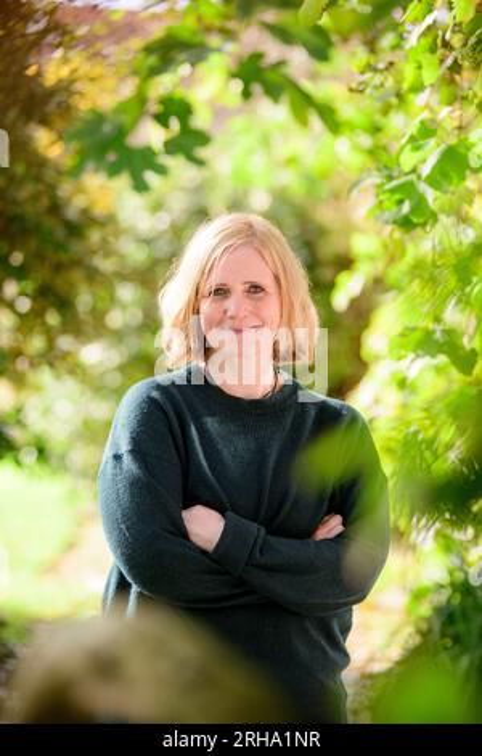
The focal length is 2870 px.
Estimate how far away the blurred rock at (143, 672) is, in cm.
381.8
